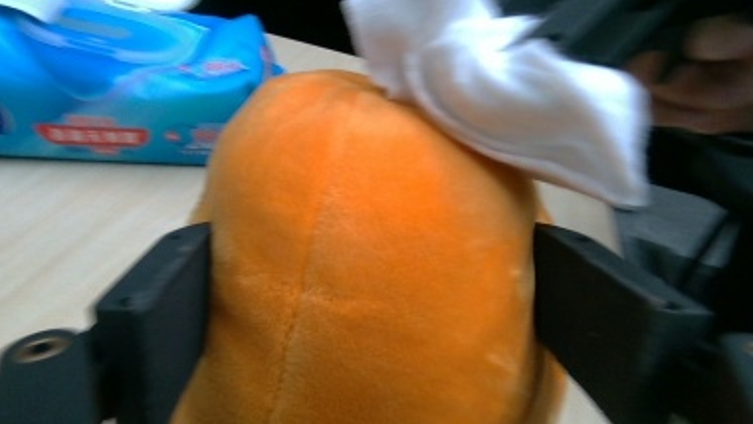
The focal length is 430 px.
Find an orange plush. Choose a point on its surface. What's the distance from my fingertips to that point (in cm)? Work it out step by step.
Where the fingertips would meet: pixel (369, 249), depth ≈ 11.4 cm
Orange plush: pixel (375, 357), depth ≈ 7.6 cm
Forward = object depth − fingertip depth = 7.6 − 11.4 = -3.8 cm
Right of the fingertips ≈ -0.2 cm
Down from the fingertips ≈ 1.7 cm
Straight-line distance = √(forward² + right² + down²) = √((-3.8)² + (-0.2)² + 1.7²) = 4.2 cm
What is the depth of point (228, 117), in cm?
25.8
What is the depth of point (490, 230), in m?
0.080
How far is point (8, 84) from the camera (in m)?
0.231
